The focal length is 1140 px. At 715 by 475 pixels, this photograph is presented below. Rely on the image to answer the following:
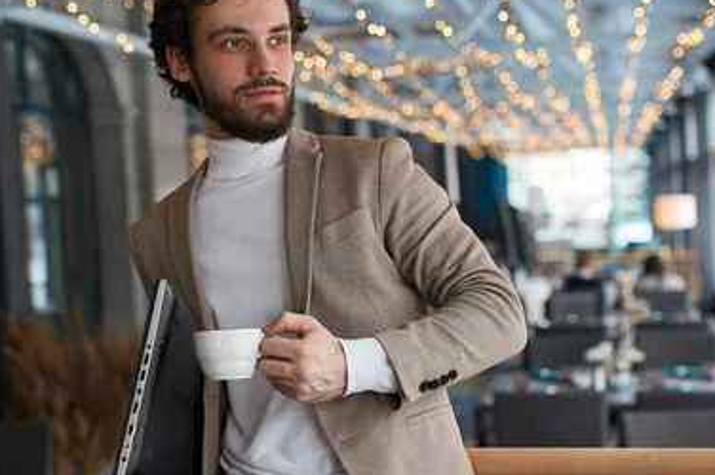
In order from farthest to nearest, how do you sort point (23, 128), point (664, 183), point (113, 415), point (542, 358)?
point (664, 183)
point (23, 128)
point (542, 358)
point (113, 415)

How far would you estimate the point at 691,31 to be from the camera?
10459mm

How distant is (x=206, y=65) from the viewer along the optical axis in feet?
5.01

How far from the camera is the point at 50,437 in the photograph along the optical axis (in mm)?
5073

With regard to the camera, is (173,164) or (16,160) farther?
(173,164)

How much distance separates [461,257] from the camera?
4.80 feet

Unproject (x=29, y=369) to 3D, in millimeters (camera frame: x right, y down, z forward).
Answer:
(-1811, 729, 6197)

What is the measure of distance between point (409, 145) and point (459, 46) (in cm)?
888

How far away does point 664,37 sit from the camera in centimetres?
1134

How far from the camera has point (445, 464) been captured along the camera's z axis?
1539mm

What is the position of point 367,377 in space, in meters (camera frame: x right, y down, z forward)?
(0.01, 0.16, 1.33)

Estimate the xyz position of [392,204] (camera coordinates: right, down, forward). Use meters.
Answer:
(0.05, -0.04, 1.50)

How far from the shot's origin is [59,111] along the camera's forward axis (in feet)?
30.7

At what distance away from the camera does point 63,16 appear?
6.97m

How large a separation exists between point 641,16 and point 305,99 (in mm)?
4082

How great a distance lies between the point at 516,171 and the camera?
3137 centimetres

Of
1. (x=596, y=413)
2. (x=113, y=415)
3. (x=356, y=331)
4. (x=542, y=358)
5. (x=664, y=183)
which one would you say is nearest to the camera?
(x=356, y=331)

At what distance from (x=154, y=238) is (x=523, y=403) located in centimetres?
350

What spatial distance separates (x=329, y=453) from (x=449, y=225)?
34cm

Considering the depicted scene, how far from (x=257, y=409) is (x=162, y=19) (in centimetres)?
56

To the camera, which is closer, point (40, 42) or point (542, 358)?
point (542, 358)

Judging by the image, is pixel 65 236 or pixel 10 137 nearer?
pixel 10 137

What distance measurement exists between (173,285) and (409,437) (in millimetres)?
404
